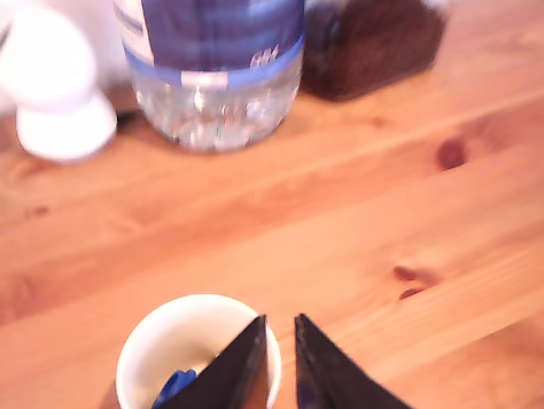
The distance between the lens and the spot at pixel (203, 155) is 469 millimetres.
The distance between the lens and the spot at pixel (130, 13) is 375 millimetres.
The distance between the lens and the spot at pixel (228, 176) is 454 millimetres.
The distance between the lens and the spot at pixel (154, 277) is 385 millimetres.
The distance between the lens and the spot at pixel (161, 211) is 426 millimetres.
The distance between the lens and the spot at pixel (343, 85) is 501 millimetres.
